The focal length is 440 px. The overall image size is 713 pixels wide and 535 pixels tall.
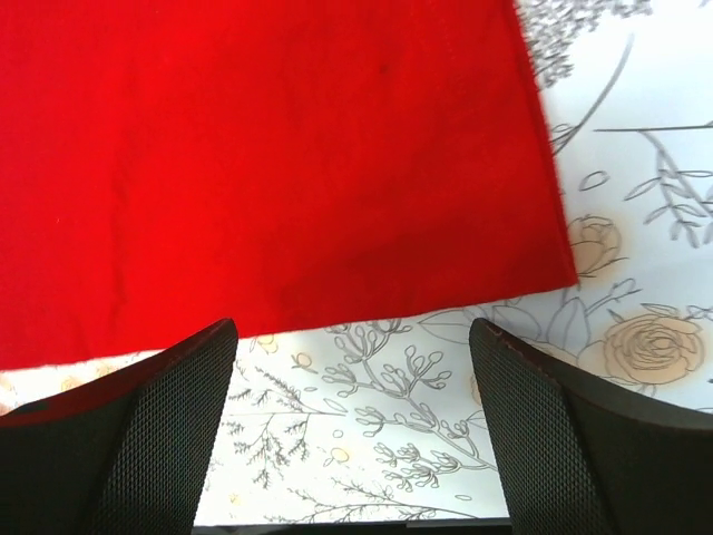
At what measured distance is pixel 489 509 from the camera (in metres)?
0.189

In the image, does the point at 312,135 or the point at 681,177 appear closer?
the point at 681,177

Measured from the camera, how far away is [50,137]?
0.180 meters

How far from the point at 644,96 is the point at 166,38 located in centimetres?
14.2

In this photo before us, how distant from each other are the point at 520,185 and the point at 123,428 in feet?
0.375

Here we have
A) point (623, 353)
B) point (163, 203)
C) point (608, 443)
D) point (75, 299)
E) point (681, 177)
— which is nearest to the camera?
point (608, 443)

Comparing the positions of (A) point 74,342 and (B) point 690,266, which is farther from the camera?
(A) point 74,342

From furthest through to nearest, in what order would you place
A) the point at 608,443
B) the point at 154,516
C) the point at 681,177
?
the point at 681,177, the point at 154,516, the point at 608,443

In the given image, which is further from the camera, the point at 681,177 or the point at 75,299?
the point at 75,299

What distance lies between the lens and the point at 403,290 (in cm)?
15.4

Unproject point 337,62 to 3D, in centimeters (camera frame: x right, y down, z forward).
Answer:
(-0.6, -6.1, 12.8)

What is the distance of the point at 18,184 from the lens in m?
0.199

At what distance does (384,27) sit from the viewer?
0.391ft

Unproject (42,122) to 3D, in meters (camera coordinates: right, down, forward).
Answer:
(-0.129, -0.062, 0.177)

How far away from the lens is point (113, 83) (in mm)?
157

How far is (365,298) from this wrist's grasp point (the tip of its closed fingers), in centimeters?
1.6

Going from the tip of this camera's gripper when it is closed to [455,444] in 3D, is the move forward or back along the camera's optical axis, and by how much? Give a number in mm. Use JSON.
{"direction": "forward", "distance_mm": 29}

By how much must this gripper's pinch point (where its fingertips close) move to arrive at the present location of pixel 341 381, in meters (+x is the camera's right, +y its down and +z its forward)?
(-0.005, 0.027, 0.036)

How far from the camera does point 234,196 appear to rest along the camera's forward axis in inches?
6.36

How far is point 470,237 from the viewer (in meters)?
0.138

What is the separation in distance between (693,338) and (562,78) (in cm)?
8.5

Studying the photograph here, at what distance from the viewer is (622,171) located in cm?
11.5

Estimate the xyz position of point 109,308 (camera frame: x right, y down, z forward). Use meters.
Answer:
(-0.123, 0.018, 0.217)

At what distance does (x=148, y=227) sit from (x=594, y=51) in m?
0.169

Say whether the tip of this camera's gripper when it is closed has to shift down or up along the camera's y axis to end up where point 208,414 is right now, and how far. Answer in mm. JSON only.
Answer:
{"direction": "down", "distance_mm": 21}

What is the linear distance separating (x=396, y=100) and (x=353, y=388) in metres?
0.115

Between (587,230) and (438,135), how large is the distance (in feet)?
0.166
